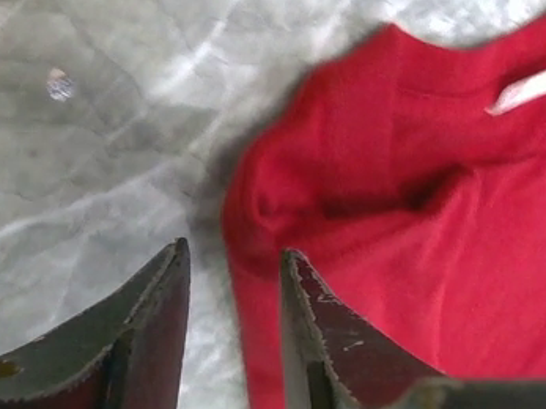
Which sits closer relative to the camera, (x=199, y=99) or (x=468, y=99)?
(x=199, y=99)

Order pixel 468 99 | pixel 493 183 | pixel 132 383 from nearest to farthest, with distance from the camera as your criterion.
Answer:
pixel 132 383 < pixel 468 99 < pixel 493 183

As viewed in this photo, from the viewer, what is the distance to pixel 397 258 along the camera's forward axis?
20.2 cm

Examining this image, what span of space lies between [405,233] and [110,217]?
9.0 centimetres

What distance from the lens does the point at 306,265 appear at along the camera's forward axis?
12.8 centimetres

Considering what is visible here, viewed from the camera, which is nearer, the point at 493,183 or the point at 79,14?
the point at 79,14

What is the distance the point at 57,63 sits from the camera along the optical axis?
5.12 inches

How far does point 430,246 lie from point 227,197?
0.266 feet

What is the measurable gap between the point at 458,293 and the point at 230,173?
0.135 metres

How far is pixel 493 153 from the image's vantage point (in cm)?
23.1

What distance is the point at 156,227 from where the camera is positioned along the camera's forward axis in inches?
6.50

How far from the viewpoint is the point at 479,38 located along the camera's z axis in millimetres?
206

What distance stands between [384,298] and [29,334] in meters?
0.118

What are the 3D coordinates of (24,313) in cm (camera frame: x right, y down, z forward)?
(-6.3, 2.7, 15.4)

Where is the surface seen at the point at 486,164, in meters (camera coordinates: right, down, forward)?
(0.080, -0.015, 0.231)

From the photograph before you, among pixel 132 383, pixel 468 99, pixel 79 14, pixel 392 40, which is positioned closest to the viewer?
pixel 132 383

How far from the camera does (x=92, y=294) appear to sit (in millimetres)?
163

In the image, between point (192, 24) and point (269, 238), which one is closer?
point (192, 24)

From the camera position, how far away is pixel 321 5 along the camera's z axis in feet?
0.534

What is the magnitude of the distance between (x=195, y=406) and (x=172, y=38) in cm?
12.6

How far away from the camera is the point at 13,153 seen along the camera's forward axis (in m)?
0.133

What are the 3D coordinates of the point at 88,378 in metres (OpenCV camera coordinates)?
(-0.021, 0.020, 0.071)

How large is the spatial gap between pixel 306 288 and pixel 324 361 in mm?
33
